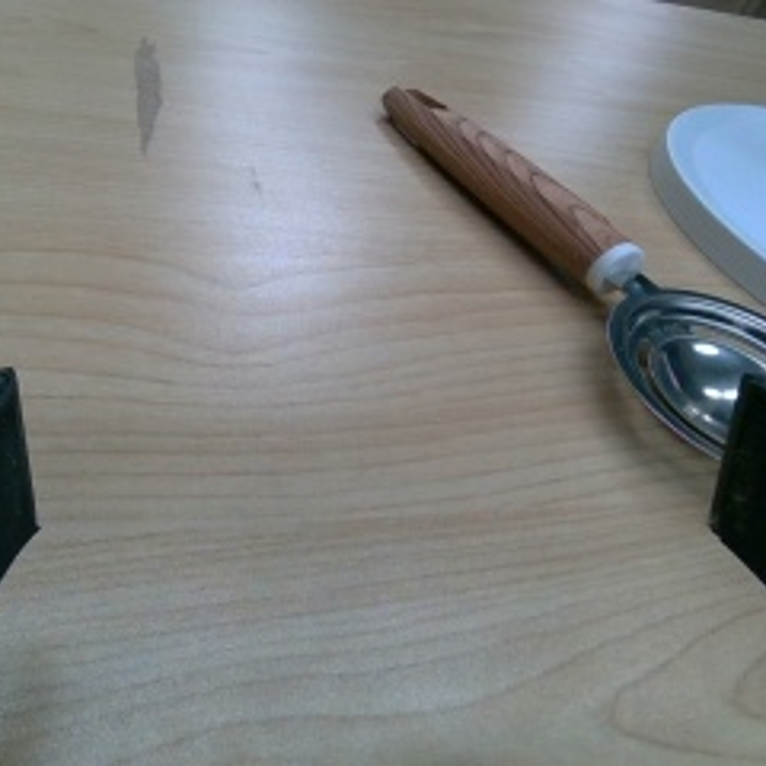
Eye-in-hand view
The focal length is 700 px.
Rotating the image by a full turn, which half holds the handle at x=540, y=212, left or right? right
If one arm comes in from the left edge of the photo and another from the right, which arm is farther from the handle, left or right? left
